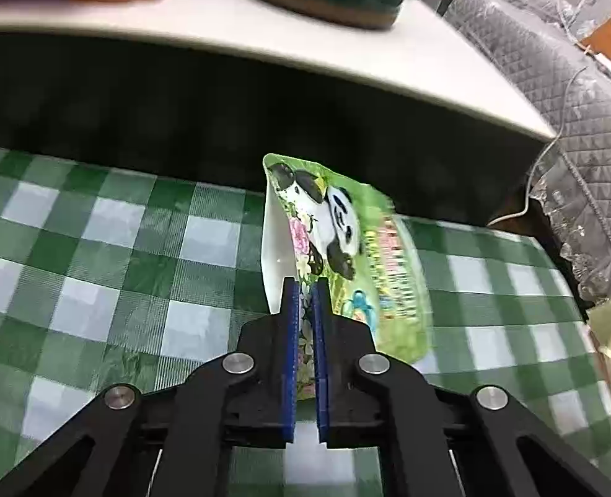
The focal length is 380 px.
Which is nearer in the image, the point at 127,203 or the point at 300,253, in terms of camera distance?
the point at 300,253

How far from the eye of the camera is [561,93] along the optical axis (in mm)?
730

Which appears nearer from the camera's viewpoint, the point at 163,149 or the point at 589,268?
the point at 163,149

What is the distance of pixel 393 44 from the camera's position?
0.811 ft

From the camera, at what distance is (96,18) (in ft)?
0.532

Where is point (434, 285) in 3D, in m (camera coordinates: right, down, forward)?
(0.085, 0.026, 0.241)

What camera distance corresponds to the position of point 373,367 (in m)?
0.081

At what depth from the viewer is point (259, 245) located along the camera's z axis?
225 millimetres

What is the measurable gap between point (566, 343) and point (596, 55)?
1.251 m

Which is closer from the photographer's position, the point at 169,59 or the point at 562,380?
the point at 169,59

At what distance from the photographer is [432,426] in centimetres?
6.3

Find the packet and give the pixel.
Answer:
[357,248]

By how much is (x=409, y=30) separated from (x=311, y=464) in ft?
1.121

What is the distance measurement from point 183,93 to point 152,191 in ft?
0.218

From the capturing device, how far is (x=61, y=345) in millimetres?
154

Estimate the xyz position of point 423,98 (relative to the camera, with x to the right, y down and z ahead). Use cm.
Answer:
(7.0, -8.6, 20.3)

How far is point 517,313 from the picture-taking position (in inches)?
9.67
